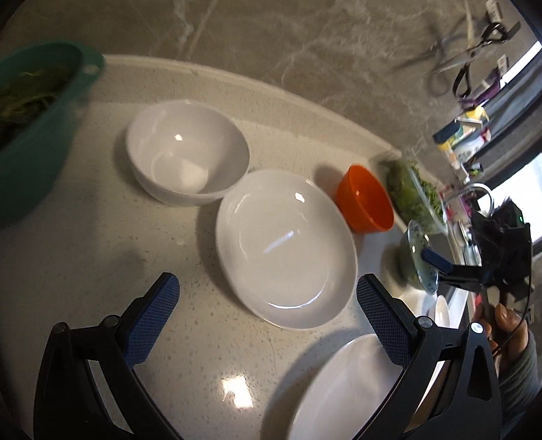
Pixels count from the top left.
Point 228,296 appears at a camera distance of 18.7 centimeters.
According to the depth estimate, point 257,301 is 19.6 centimeters from the camera.
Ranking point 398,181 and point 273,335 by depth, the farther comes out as point 398,181.
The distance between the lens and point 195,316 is 16.3 centimeters.
